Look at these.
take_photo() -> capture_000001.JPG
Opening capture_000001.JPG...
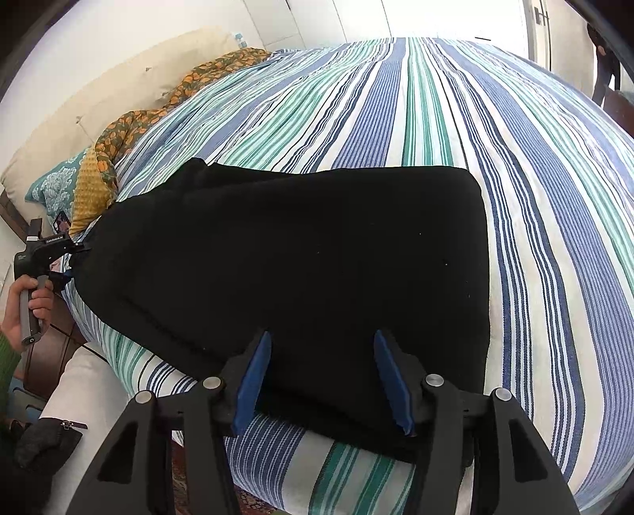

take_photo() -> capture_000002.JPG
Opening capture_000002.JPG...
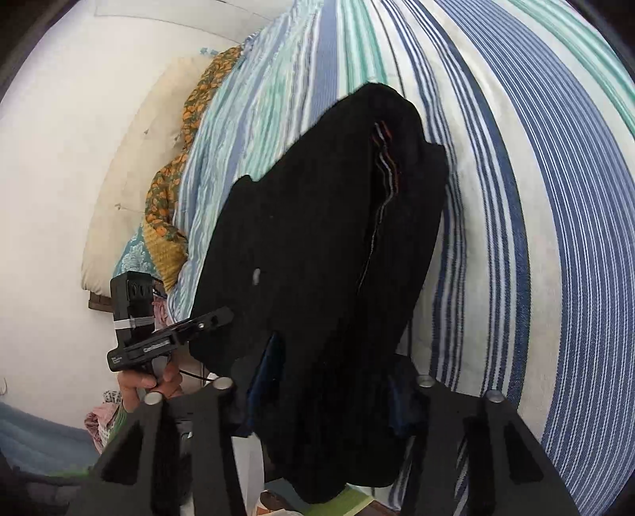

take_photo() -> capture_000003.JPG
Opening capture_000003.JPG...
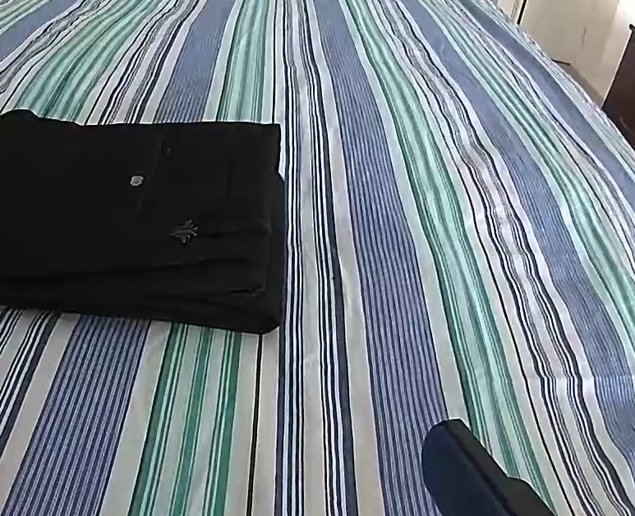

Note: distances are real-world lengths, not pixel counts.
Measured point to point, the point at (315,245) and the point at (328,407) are 15cm apart.
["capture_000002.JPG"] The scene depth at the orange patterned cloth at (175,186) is 78cm.
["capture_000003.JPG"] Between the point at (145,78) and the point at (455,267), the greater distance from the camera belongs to the point at (145,78).
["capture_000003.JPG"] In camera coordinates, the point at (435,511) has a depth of 26cm.
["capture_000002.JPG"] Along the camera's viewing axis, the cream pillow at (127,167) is 82cm out.
